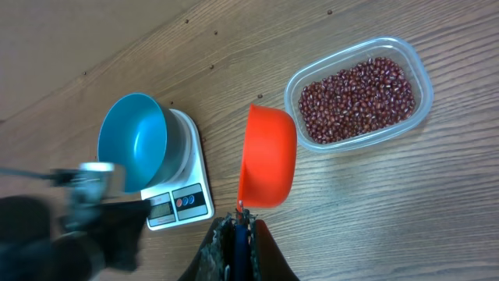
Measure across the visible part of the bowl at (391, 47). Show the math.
Real size ~ 12.0 cm
Edges: (340, 51), (376, 143)
Size in the image = sqrt((376 - 340)**2 + (143 - 51)**2) = 99 px
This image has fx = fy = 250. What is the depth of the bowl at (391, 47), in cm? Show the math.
Depth = focal length * real size / size in the image = 250 * 12.0 / 99 = 30.3 cm
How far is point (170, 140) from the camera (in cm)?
38.5
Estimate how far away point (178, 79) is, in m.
0.526
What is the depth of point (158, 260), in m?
0.485
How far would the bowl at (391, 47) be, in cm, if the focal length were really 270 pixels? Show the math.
Depth = focal length * real size / size in the image = 270 * 12.0 / 99 = 32.7 cm
